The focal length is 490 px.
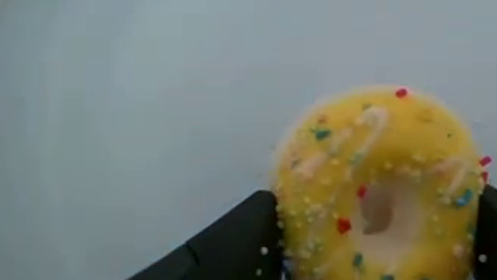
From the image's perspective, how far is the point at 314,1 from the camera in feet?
0.42

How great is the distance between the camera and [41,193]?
119 mm

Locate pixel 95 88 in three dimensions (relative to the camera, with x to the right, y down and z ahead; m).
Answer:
(-0.037, -0.013, 0.129)

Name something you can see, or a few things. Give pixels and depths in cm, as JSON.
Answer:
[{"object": "tiny yellow sprinkled donut", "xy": [375, 214], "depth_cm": 8.9}]

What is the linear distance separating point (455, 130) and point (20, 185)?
0.309 feet

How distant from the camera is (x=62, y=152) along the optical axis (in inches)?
4.85

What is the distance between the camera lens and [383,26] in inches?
4.83

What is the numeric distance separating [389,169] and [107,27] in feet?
0.28

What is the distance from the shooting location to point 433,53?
118 mm

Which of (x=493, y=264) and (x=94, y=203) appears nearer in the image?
(x=493, y=264)

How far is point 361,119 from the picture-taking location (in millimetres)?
84

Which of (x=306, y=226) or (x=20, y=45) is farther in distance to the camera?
(x=20, y=45)

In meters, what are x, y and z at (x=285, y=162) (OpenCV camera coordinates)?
(0.007, 0.004, 0.091)

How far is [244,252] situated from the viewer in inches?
2.88

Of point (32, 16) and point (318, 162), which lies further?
point (32, 16)

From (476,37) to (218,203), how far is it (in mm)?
77

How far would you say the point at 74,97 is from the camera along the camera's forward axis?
127 mm
